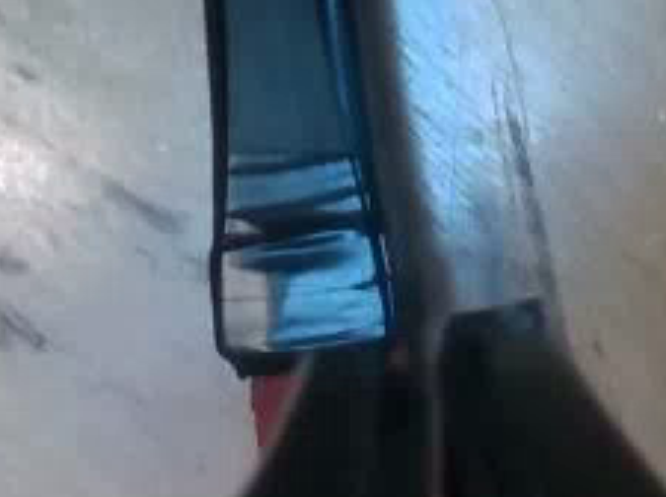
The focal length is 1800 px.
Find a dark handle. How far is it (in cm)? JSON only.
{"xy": [297, 255], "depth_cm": 24.3}
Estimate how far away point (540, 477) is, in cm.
9.0
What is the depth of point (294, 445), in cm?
9.8
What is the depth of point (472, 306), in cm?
26.4
